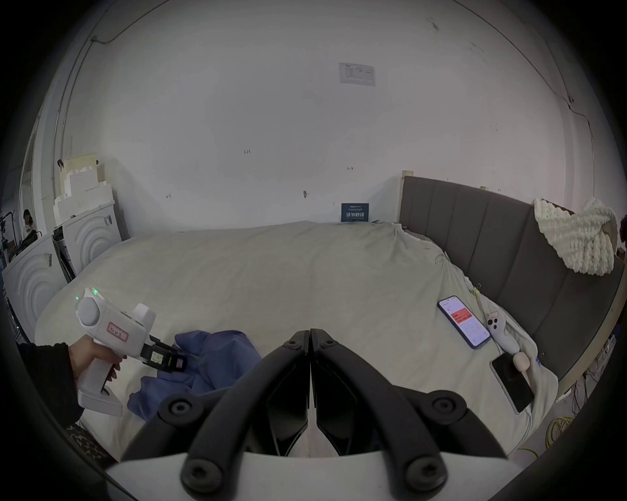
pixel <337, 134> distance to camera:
93.5 cm
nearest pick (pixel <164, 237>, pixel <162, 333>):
pixel <162, 333>
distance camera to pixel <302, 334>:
10.3 cm
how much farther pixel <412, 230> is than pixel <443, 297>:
45.7 cm
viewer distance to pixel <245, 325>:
38.5 cm
